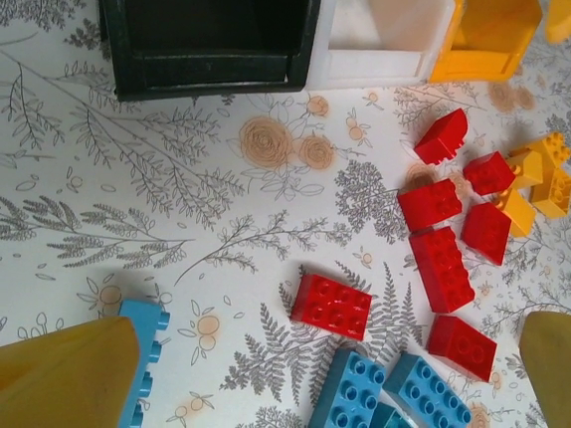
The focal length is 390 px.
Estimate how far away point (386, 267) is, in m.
0.305
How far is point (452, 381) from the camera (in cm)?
30.9
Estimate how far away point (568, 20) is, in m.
0.268
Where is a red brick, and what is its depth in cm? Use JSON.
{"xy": [332, 306], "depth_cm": 25.5}
